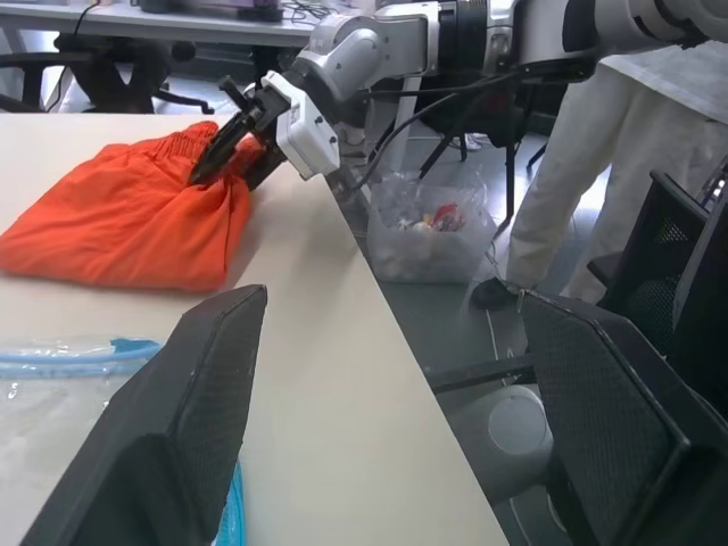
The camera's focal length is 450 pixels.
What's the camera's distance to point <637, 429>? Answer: 6.3 centimetres
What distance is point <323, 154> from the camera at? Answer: 32.9 centimetres
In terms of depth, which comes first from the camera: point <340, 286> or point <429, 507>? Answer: point <429, 507>
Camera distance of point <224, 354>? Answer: 7.4 centimetres
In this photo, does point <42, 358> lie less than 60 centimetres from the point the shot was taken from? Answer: yes
